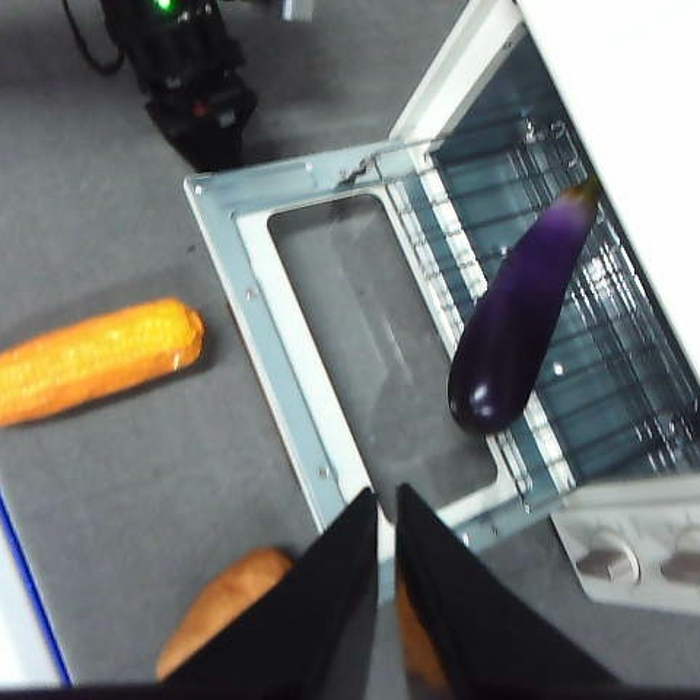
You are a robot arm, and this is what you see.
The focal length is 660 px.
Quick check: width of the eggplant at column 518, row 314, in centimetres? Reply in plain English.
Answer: A grasp on the eggplant at column 518, row 314 requires a jaw opening of about 4.6 cm.
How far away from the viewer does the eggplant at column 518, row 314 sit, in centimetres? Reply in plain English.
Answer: The distance from the camera to the eggplant at column 518, row 314 comes out to 38.1 cm.
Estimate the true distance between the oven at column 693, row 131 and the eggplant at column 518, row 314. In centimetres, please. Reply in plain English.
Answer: The actual distance between the oven at column 693, row 131 and the eggplant at column 518, row 314 is close to 12.9 cm.
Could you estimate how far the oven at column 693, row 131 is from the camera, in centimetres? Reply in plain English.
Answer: In camera coordinates, the oven at column 693, row 131 has a depth of 34.1 cm.
